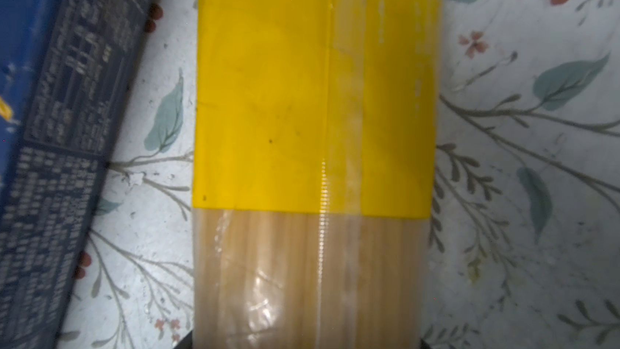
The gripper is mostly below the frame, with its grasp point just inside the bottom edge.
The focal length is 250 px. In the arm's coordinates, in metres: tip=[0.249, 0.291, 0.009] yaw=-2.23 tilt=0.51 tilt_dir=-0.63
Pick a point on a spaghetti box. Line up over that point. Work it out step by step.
Spaghetti box: at (51, 40)
Where the gripper would land: (299, 341)
Error right in the picture ≈ -0.066 m
Error up in the picture ≈ 0.090 m
Picture right, in the arm's axes = (cos(yaw), sin(yaw)) = (cos(-2.23), sin(-2.23)) = (-0.612, -0.790)
Picture up, in the arm's axes = (-sin(yaw), cos(yaw)) = (0.790, -0.612)
Move = error right × picture right + error up × picture up = -0.066 × (-0.612, -0.790) + 0.090 × (0.790, -0.612) = (0.111, -0.003) m
Goal = tip + move = (0.249, 0.291) + (0.111, -0.003) = (0.360, 0.288) m
Length of the move = √(0.111² + (-0.003)²) = 0.111 m
Lined up to begin with (within 0.02 m)? 0.111 ≥ 0.02, so no
